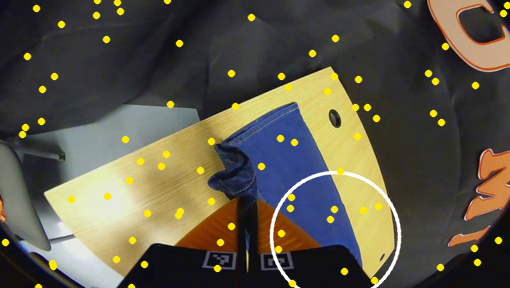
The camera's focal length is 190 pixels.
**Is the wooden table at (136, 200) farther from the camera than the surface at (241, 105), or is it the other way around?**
the surface at (241, 105)

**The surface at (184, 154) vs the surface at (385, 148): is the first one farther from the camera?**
no

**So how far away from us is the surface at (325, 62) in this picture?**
55.6 centimeters

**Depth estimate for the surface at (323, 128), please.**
45.7 centimeters

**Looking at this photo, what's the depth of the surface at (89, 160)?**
71.5 centimeters

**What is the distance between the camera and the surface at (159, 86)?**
76.6 centimeters

